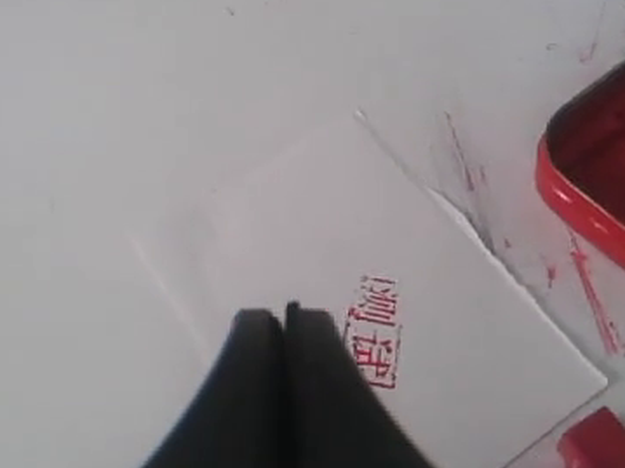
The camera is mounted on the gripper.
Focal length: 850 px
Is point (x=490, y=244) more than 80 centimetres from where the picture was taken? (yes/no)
no

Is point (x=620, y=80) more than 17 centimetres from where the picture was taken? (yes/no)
yes

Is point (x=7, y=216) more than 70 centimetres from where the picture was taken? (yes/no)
no

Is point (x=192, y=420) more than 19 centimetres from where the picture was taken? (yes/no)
no

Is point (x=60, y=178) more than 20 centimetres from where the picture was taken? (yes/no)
yes

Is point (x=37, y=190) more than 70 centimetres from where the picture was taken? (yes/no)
no

